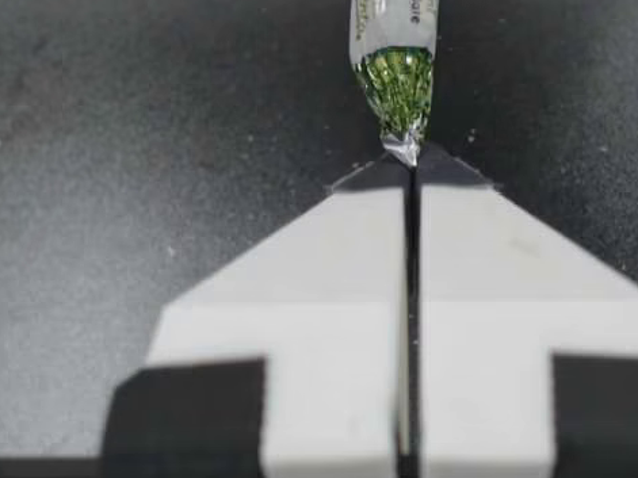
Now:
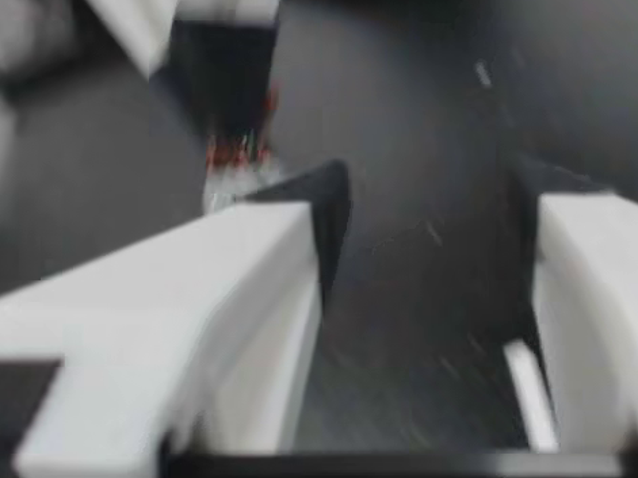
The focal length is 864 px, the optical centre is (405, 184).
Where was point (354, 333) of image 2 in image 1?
[272, 123]
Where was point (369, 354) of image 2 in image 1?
[286, 148]
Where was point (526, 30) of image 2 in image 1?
out of view
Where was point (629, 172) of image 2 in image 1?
[585, 12]
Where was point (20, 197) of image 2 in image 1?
out of view
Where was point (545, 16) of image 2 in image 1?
out of view
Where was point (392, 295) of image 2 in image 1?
[318, 91]
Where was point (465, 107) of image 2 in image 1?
out of view
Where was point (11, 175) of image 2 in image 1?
out of view
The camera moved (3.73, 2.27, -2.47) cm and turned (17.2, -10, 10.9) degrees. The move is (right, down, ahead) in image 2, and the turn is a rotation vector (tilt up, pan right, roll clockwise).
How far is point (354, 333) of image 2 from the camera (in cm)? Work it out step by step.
Match in image 1: (272, 123)
Lens distortion: small
Corrected for the turn = (272, 123) rotated by (-17.2, 10, -10.9) degrees = (438, 397)
Disparity in x = 438 - 354 = 84 px
Pixels from centre = 438 - 405 = 33 px
Depth = (focal length · move right - pixels from centre · move ahead) / disparity = (864 · 3.73 - 33 · (-2.47)) / 84 = (3222.72 - (-81.51)) / 84 = 3304.23 / 84 = 39.3 cm
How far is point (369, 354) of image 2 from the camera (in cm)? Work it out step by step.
Match in image 1: (286, 148)
Lens distortion: small
Corrected for the turn = (286, 148) rotated by (-17.2, 10, -10.9) degrees = (457, 420)
Disparity in x = 457 - 369 = 88 px
Pixels from centre = 457 - 405 = 52 px
Depth = (focal length · move right - pixels from centre · move ahead) / disparity = (864 · 3.73 - 52 · (-2.47)) / 88 = (3222.72 - (-128.44)) / 88 = 3351.16 / 88 = 38.1 cm
